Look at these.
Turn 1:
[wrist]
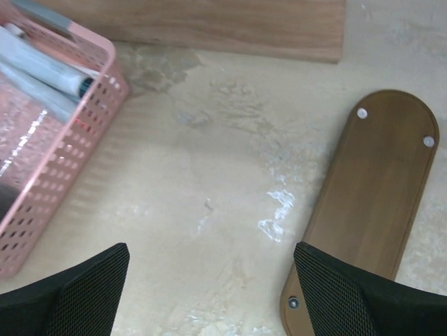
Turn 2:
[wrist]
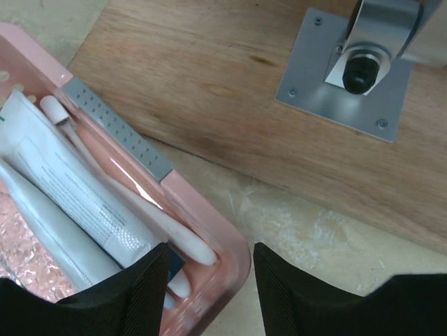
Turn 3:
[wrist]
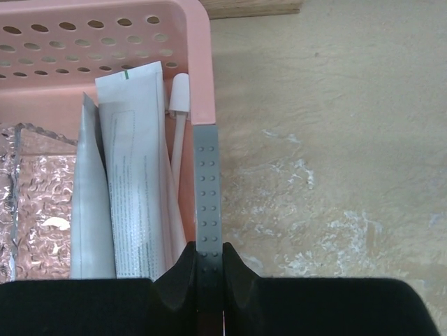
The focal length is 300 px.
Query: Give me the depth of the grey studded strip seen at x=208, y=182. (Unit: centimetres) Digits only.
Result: 11.7
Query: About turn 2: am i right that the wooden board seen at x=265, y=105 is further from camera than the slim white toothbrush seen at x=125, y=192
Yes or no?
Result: yes
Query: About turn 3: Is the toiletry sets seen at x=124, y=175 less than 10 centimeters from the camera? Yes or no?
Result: no
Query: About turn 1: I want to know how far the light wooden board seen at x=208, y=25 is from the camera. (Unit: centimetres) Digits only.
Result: 39.3
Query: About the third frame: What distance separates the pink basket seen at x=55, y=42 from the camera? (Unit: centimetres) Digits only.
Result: 16.6
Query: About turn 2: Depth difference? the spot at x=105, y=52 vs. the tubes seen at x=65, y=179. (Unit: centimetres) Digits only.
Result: 6.0
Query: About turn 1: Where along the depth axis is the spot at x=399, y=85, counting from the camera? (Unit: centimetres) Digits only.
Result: 38.4
